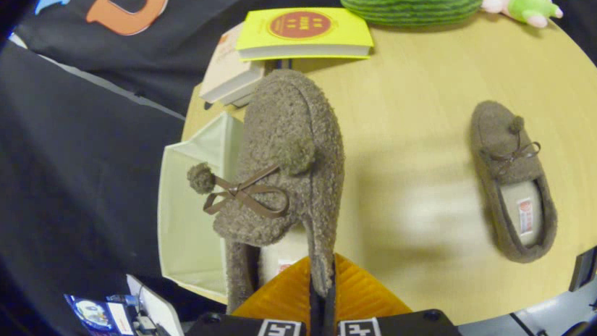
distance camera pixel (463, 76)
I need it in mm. 298
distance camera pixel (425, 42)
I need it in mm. 358
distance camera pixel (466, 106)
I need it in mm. 287
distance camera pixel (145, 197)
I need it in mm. 889
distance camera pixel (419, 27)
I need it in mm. 377
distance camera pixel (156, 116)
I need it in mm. 918
